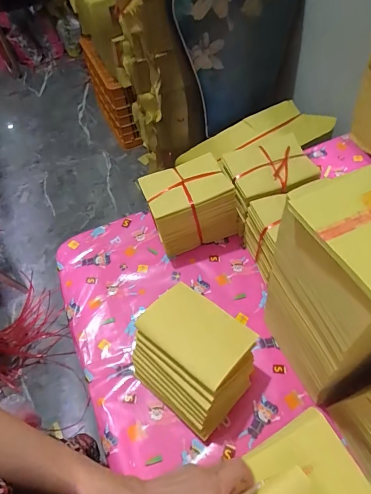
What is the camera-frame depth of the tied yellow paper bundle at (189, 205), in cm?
72.6
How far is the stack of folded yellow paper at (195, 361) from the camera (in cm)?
56.0
